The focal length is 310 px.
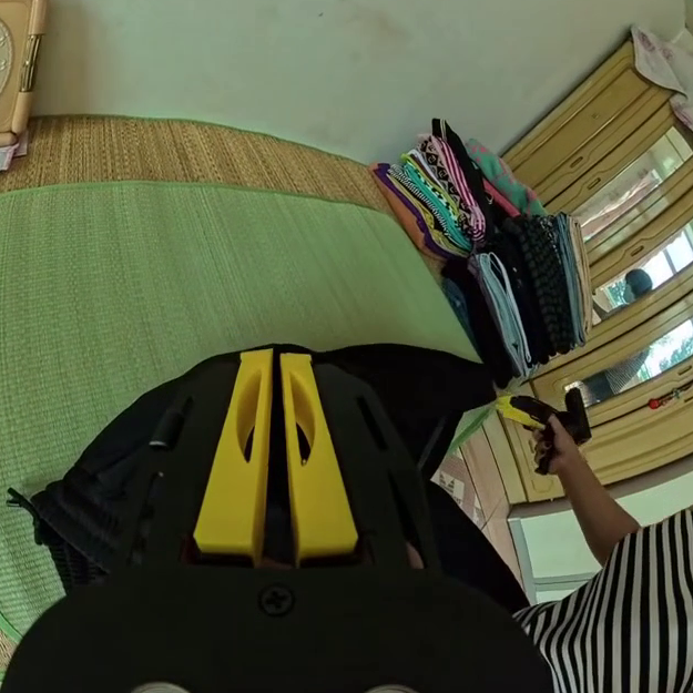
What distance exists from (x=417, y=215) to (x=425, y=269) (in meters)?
0.196

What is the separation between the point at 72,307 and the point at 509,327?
108.3 centimetres

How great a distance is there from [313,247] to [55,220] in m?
0.527

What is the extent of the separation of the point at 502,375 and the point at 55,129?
137.2 cm

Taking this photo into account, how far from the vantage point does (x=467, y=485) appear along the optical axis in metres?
1.601

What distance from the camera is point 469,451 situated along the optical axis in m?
1.756

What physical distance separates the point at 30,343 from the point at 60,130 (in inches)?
21.50

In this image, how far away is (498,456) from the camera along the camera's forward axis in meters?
1.868

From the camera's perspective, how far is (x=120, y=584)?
37mm

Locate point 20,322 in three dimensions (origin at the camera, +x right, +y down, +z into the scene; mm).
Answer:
(-419, -41, 260)

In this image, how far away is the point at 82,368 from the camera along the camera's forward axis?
0.301 metres

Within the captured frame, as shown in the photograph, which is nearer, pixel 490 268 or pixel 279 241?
pixel 279 241

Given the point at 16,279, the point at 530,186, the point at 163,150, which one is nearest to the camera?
the point at 16,279

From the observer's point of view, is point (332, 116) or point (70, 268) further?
point (332, 116)

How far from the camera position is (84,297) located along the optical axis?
1.103 ft

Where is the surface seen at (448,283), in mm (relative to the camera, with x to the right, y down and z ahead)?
(340, -207, 1014)

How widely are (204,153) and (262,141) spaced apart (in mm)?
240

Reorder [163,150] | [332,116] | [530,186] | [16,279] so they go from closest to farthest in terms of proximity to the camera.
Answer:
[16,279] < [163,150] < [332,116] < [530,186]

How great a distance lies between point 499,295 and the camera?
37.00 inches

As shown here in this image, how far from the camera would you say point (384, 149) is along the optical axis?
3.697 feet

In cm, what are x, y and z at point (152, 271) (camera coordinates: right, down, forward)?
(-30.1, -12.6, 42.4)

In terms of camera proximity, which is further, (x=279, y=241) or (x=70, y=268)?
(x=279, y=241)

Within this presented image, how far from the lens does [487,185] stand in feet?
3.894
